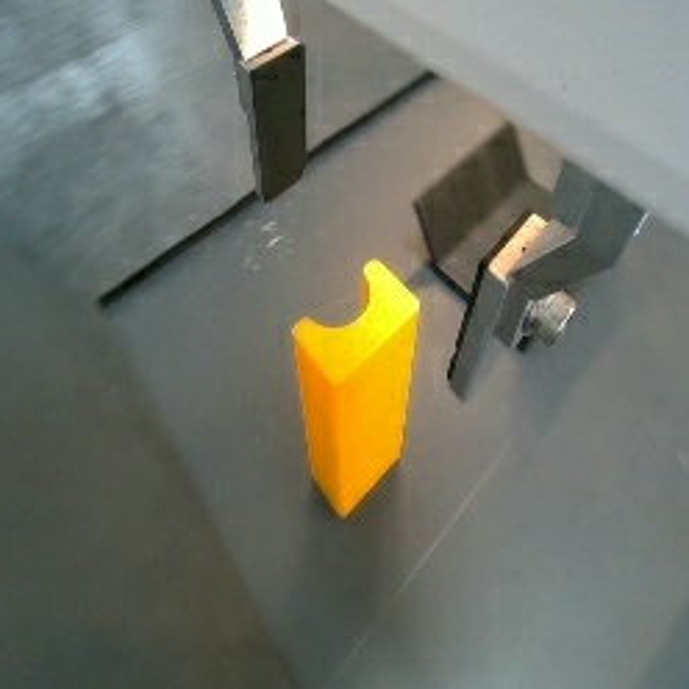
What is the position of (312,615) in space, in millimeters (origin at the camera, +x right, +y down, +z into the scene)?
(-16, 104, 220)

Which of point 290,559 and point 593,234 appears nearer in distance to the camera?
point 593,234

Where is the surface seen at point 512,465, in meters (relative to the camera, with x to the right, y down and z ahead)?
(0.099, 0.054, 0.257)

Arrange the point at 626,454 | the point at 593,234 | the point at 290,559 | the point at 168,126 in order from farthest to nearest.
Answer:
the point at 168,126, the point at 626,454, the point at 290,559, the point at 593,234

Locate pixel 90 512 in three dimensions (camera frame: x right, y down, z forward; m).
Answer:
(-0.114, 0.056, 0.190)

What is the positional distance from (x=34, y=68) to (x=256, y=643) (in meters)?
0.318

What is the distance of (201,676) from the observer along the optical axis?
0.172m

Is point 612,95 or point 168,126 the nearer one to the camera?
point 612,95

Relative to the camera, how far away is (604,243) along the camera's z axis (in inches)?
3.53

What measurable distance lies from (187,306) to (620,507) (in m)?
0.296

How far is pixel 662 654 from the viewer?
0.691ft

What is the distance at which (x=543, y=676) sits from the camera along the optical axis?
0.206m

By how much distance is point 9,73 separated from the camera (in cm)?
28.9

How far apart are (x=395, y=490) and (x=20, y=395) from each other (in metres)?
0.199

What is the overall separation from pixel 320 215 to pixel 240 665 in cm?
25.9

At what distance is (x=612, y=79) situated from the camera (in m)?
0.062

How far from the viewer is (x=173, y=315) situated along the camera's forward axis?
0.316 m

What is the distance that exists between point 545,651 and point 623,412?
127mm

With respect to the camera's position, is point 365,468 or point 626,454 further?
point 626,454

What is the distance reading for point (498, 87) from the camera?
7.4 centimetres

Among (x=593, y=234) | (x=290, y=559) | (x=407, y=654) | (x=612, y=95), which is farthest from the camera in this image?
(x=290, y=559)

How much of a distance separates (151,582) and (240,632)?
4.4 cm

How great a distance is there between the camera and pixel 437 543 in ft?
0.776
